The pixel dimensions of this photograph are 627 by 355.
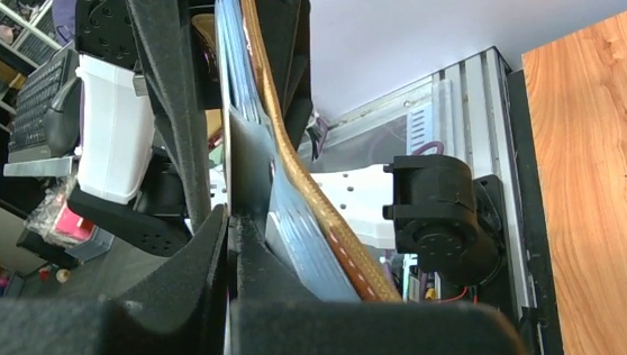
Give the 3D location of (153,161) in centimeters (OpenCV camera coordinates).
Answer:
(-15.7, -1.6, 45.8)

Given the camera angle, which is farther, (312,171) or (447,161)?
(312,171)

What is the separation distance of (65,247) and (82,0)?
148.50 inches

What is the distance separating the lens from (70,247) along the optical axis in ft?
11.463

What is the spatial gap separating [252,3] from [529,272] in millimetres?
435

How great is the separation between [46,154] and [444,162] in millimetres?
475

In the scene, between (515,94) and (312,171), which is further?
(312,171)

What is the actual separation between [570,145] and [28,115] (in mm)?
712

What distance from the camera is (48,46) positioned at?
3.900 metres

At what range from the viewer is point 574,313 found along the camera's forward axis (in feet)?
1.439

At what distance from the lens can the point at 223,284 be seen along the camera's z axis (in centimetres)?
8.6

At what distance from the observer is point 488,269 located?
0.477 meters

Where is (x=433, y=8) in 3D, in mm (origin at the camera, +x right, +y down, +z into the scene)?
(151, -217, 631)

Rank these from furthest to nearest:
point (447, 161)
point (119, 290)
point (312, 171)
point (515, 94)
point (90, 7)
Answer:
point (119, 290), point (312, 171), point (515, 94), point (447, 161), point (90, 7)

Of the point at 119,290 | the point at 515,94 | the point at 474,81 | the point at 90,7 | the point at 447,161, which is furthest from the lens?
the point at 119,290

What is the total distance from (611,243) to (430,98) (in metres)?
0.311

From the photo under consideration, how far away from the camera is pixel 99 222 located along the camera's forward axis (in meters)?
0.441

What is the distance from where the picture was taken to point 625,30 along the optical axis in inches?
21.82

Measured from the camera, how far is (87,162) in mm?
394

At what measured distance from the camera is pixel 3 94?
3995 mm

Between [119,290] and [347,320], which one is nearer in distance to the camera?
[347,320]

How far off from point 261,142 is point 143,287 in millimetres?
65

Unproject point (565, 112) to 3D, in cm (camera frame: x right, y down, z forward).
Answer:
(26.6, -7.0, 54.7)
